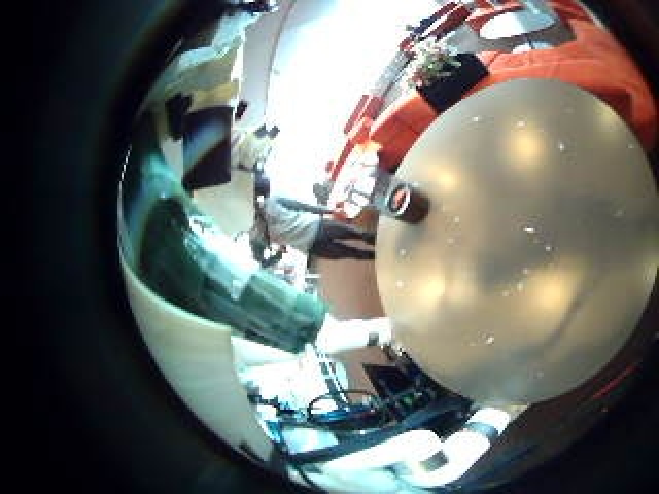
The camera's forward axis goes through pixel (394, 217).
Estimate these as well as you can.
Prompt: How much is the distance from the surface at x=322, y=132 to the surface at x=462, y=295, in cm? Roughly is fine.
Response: about 529 cm

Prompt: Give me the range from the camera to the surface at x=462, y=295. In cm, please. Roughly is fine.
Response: about 32 cm

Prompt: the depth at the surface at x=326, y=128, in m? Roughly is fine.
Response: about 4.12 m

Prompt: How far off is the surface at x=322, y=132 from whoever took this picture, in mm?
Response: about 4114 mm

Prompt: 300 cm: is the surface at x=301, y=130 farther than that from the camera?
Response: yes

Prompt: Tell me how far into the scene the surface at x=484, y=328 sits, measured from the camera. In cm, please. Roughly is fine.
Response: about 25 cm

